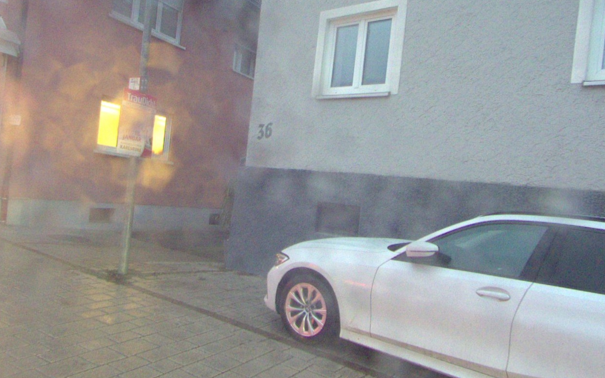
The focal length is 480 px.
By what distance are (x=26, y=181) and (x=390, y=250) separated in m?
8.73

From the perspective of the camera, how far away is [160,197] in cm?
1302

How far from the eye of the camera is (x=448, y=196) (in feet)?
19.3

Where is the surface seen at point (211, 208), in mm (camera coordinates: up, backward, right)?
(-600, -14903, -2896)

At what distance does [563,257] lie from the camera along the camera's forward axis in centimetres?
333

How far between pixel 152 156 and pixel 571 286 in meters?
5.22

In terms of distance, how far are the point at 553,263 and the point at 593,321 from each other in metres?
0.41

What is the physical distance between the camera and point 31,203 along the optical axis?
389 inches

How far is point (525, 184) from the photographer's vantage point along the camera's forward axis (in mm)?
5459

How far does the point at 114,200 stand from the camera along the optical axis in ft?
38.4

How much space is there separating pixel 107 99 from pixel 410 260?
983 centimetres

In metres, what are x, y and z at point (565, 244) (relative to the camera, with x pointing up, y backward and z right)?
(-0.37, -3.41, 1.79)

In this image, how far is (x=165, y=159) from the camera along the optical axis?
1317cm

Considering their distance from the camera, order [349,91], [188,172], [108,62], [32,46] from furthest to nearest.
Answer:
[188,172]
[108,62]
[32,46]
[349,91]

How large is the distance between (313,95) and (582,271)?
472cm

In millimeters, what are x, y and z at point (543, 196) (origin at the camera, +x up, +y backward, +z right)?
(-77, -5310, 2556)

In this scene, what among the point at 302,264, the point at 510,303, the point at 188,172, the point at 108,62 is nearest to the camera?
the point at 510,303

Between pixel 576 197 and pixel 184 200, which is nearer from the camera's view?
pixel 576 197

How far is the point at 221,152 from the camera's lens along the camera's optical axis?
15.1 metres

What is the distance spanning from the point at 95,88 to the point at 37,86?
139 centimetres

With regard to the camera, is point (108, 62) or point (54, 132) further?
point (108, 62)

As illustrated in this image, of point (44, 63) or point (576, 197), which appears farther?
point (44, 63)

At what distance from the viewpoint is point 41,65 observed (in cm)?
980
